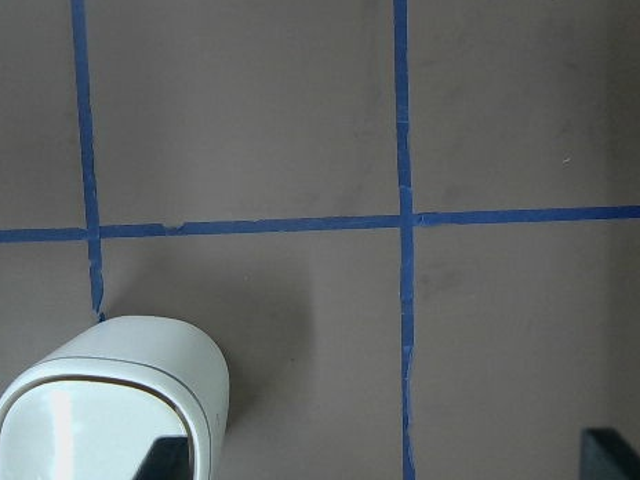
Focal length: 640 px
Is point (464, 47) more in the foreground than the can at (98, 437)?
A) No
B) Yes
A) No
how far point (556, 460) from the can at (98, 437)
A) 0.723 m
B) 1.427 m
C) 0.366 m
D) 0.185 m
C) 0.366 m
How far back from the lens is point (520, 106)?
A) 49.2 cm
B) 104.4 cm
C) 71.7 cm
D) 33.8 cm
A) 49.2 cm
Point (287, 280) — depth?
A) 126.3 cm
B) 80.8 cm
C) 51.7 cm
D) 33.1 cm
C) 51.7 cm
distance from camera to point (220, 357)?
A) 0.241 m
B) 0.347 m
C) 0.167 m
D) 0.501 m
D) 0.501 m
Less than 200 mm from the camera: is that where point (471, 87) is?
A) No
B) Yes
A) No
